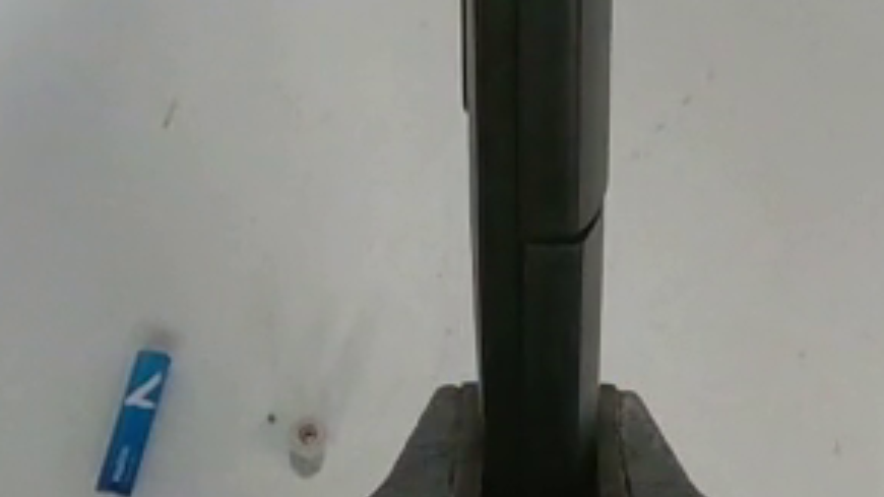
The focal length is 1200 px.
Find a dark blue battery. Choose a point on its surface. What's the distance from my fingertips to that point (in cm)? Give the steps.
Where the fingertips would meet: pixel (543, 419), depth: about 14.9 cm
Dark blue battery: pixel (150, 367), depth: about 35.3 cm
Forward = object depth - fingertip depth = 35.3 - 14.9 = 20.4 cm
Right of the fingertips: about -11.8 cm
Down from the fingertips: about 0.8 cm
Straight-line distance = sqrt(forward^2 + right^2 + down^2) = sqrt(20.4^2 + (-11.8)^2 + 0.8^2) = 23.6 cm
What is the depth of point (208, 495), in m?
0.352
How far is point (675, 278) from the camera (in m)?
0.404
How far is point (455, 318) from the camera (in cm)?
38.4
